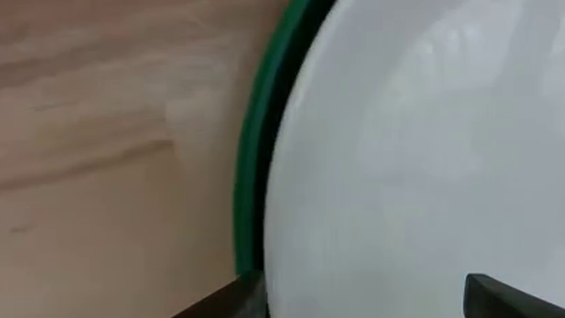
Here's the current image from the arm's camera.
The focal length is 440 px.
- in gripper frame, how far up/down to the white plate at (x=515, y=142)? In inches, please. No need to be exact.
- up by 1 inch
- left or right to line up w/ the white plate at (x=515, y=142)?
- right
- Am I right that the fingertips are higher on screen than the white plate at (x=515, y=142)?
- no
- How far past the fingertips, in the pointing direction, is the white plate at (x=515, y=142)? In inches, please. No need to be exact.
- 3 inches
